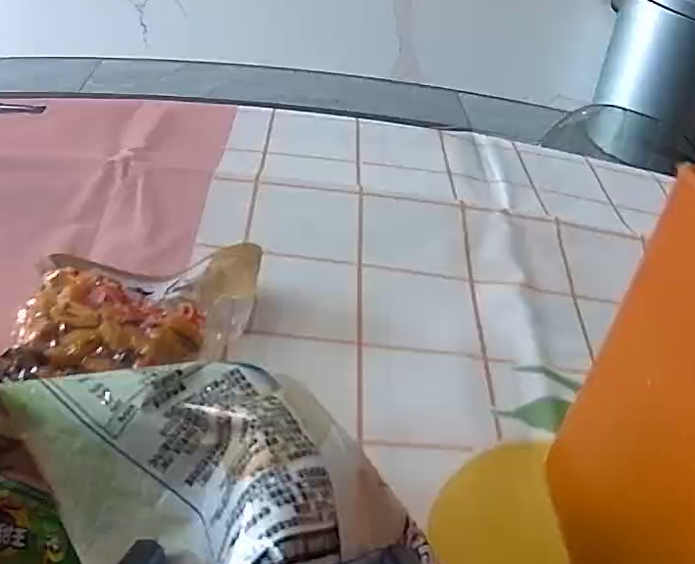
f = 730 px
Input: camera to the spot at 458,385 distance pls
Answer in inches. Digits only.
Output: 10.4
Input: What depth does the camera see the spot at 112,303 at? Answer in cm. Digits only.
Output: 23.9
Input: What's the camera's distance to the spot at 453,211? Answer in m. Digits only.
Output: 0.360
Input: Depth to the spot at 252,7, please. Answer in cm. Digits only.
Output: 149.2
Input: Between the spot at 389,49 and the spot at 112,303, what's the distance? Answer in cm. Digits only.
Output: 142.7
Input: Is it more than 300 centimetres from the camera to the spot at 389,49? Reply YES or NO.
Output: NO
